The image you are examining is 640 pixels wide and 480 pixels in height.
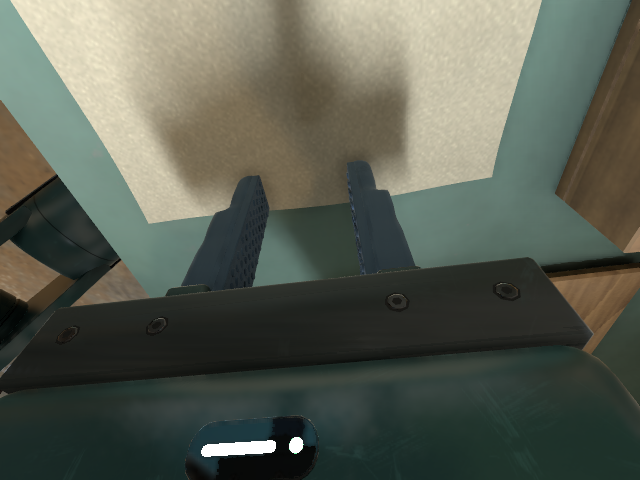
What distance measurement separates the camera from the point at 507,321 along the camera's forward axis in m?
0.05

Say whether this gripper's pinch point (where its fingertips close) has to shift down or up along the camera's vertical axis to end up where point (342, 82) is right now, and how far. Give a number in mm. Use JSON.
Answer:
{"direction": "up", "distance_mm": 44}

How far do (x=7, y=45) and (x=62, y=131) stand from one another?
36 millimetres

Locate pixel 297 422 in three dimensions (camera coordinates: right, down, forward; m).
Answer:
(-0.003, 0.027, 0.045)

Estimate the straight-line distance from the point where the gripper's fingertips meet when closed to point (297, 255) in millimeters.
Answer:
65

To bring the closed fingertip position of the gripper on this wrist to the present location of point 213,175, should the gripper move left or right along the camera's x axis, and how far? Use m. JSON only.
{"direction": "left", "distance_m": 0.051}

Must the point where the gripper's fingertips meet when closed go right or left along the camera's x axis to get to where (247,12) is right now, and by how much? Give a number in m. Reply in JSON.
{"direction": "left", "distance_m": 0.022}

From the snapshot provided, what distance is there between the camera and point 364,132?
0.15m

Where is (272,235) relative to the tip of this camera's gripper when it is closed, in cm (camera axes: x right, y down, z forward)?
(-2.3, 2.4, 4.2)

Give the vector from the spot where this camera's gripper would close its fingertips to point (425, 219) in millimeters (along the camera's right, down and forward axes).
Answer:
(71, 14, 35)

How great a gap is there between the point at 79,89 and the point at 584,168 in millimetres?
241

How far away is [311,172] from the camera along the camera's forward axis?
16.4cm

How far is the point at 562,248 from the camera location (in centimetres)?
20.0

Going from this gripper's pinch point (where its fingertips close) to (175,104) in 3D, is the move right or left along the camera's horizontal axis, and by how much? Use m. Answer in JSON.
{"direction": "left", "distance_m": 0.060}

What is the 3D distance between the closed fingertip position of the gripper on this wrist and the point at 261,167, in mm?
29

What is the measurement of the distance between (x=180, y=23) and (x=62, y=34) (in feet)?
0.16

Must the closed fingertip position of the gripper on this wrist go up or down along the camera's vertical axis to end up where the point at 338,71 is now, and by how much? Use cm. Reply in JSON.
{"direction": "up", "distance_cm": 4.7}

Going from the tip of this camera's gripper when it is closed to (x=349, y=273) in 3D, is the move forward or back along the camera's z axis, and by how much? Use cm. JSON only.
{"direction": "forward", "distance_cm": 6.4}

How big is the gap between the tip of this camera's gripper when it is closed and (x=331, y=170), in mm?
21

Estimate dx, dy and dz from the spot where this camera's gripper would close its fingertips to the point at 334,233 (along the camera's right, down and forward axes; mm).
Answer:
(16, 22, 41)
